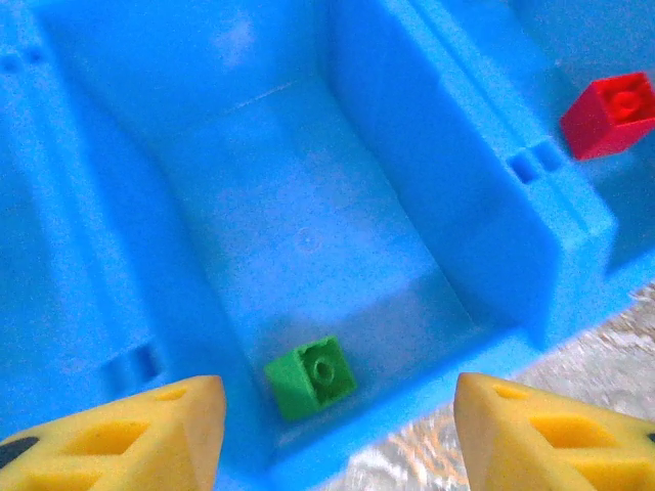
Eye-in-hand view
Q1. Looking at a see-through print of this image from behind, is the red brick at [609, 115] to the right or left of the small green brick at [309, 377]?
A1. left

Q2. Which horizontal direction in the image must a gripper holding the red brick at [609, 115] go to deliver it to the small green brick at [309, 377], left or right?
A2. left

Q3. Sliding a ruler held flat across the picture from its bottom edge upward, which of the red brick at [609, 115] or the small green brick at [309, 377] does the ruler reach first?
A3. the small green brick

